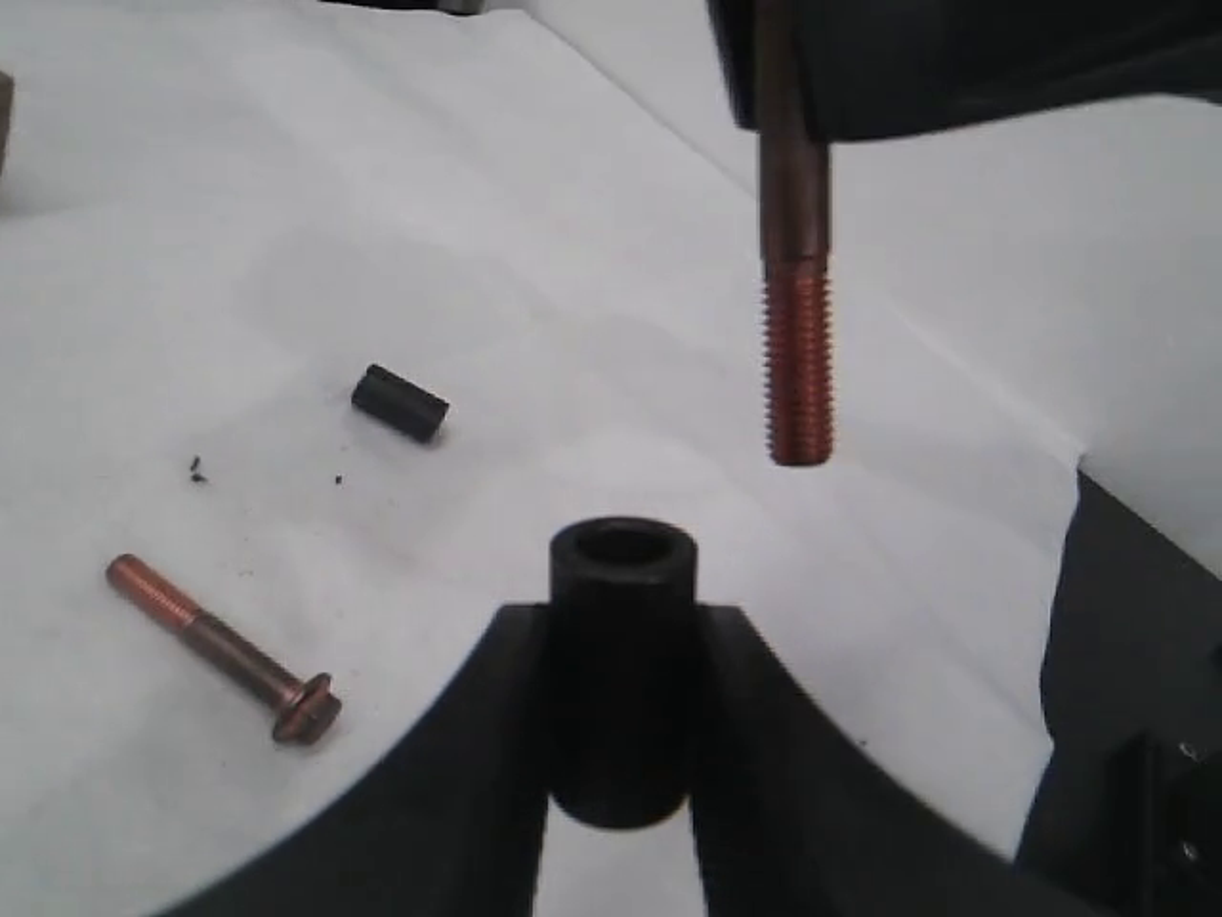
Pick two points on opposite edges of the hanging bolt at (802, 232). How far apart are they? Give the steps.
Real size ≈ 1.1 cm
Edges: (761, 234), (829, 231)
Size in the image = √((829 − 761)² + (234 − 231)²) = 68 px
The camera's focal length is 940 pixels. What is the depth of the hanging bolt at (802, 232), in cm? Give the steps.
Depth = focal length × real size ÷ size in the image = 940 × 1.1 ÷ 68 = 15.2 cm
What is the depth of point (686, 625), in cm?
10.7
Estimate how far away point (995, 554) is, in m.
0.505
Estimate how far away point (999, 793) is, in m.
0.367
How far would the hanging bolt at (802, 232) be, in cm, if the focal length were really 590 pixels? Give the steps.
Depth = focal length × real size ÷ size in the image = 590 × 1.1 ÷ 68 = 9.5 cm
